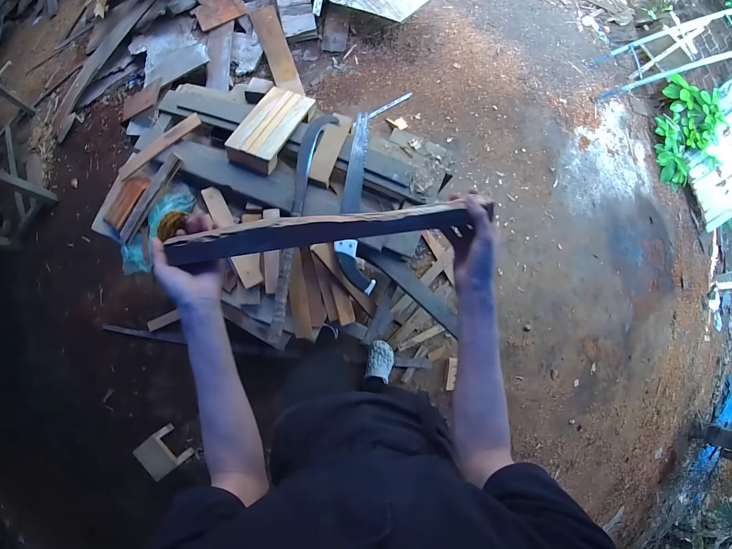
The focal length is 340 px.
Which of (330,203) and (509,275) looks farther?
(509,275)

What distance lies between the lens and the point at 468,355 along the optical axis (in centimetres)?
45.1

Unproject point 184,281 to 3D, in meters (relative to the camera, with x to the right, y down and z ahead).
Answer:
(-0.246, 0.010, 0.417)

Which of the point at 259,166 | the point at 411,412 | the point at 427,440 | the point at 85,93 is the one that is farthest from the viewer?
the point at 85,93

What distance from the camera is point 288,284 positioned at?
854 mm

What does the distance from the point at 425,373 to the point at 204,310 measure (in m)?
1.329

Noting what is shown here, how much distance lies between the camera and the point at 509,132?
1.746 metres

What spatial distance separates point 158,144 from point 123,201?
0.221 metres

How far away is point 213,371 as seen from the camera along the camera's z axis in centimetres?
39.9

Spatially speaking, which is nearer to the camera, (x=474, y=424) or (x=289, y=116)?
(x=474, y=424)

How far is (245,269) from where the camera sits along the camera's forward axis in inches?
34.23

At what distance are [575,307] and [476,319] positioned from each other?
5.455 feet

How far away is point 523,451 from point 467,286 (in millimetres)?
1694

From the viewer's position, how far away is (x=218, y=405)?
0.395m

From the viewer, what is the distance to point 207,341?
1.325 feet

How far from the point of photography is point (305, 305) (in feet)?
2.946

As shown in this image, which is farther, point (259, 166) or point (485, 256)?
point (259, 166)

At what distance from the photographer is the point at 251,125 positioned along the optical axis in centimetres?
85.6

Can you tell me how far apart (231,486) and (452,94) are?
6.596 feet

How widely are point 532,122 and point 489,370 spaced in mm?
1911

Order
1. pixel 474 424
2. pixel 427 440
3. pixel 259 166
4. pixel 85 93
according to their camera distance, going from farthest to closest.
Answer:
pixel 85 93 > pixel 259 166 > pixel 427 440 > pixel 474 424

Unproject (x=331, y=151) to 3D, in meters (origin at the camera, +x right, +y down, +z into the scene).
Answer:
(-0.092, -0.341, 0.898)

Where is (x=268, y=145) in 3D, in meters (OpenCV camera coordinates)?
(-0.258, -0.353, 0.847)
